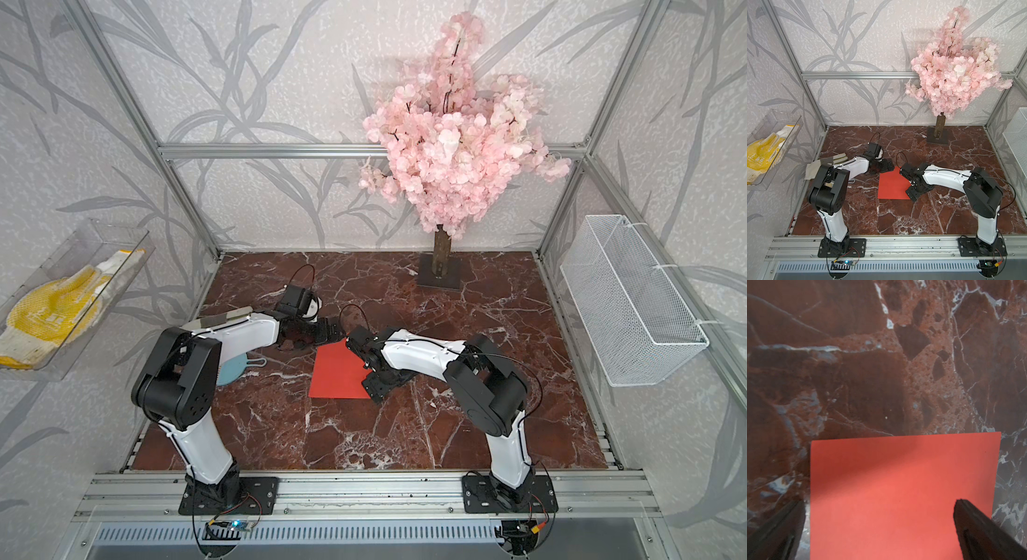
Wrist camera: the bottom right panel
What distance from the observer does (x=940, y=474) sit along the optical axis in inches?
5.87

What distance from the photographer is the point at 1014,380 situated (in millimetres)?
188

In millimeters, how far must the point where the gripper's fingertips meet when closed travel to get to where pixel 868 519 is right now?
33

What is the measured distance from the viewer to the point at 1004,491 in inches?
7.95

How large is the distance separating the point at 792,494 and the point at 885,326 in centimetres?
12.0

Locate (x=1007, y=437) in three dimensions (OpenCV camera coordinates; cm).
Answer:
(14.2, 1.9, 19.3)

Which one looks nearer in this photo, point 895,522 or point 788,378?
point 788,378

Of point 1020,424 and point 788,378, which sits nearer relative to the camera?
point 788,378

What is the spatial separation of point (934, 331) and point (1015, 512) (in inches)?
9.60

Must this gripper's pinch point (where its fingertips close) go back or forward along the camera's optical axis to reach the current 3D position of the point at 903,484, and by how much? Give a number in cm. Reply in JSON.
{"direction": "forward", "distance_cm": 3.5}

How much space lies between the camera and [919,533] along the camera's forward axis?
145 millimetres

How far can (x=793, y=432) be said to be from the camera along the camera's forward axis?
0.297ft

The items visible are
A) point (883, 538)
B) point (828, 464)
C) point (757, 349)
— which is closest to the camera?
point (757, 349)

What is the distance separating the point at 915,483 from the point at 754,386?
0.129 m

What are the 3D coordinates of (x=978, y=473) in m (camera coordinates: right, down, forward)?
(0.098, 0.054, 0.175)

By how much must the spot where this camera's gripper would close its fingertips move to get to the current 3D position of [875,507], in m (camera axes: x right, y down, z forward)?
(-0.004, 0.013, 0.025)

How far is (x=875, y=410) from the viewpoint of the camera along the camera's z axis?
11.3cm

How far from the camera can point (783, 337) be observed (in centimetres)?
8.4

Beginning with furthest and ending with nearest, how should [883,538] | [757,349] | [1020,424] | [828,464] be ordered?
[1020,424]
[883,538]
[828,464]
[757,349]

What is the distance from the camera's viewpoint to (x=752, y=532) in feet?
0.282

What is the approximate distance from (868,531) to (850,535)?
1.5 cm

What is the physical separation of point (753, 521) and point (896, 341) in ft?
0.456

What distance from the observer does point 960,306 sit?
13.9 cm

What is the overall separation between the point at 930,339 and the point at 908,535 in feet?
0.513

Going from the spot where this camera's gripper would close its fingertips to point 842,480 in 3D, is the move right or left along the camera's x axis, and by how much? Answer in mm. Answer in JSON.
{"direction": "left", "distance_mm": 25}

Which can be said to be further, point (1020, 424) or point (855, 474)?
point (1020, 424)

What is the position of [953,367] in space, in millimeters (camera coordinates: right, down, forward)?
(59, -44, 143)
